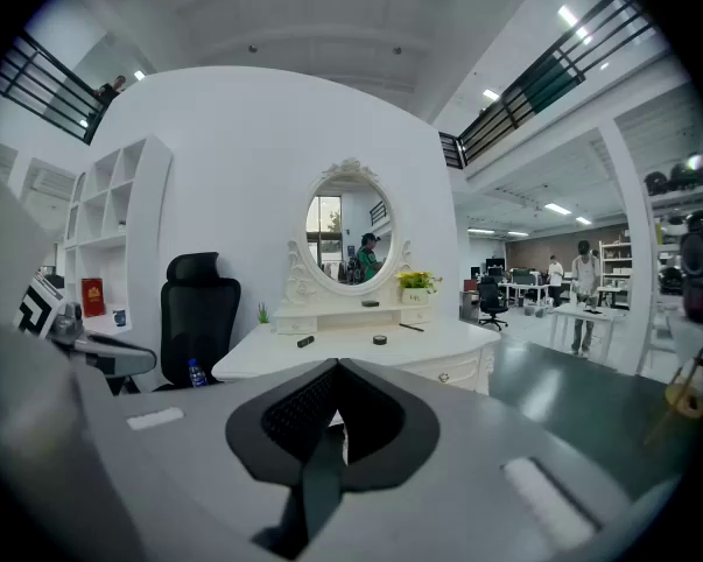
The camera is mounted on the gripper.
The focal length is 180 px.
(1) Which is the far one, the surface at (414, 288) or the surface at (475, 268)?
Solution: surface at (475, 268)
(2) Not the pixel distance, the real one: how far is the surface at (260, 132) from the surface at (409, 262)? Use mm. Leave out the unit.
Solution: 1186
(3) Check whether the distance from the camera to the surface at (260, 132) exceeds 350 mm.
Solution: Yes
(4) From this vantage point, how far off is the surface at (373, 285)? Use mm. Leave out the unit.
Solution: 867
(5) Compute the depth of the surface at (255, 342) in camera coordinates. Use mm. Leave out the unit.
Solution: 599
